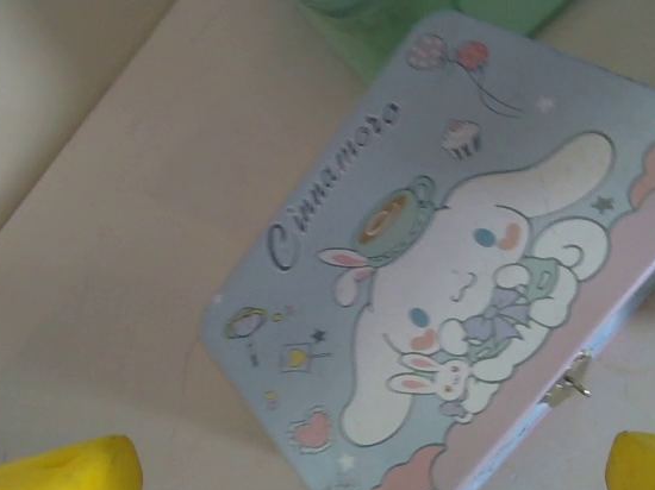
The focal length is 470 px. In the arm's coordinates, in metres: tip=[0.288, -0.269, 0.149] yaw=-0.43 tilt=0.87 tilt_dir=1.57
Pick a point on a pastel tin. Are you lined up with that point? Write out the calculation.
Pastel tin: at (459, 297)
Spot straight below the gripper: (458, 450)
Error right in the picture ≈ 0.004 m
Error up in the picture ≈ 0.048 m
Picture right, in the arm's axes = (cos(yaw), sin(yaw)) = (cos(-0.43), sin(-0.43)) = (0.909, -0.417)
Picture up, in the arm's axes = (-sin(yaw), cos(yaw)) = (0.417, 0.909)
Move = error right * picture right + error up * picture up = 0.004 * (0.909, -0.417) + 0.048 * (0.417, 0.909) = (0.024, 0.042) m
New position = tip + move = (0.288, -0.269) + (0.024, 0.042) = (0.312, -0.227) m
Distance to move = sqrt(0.024^2 + 0.042^2) = 0.048 m
Lined up (within 0.02 m)? 0.048 >= 0.02, so no
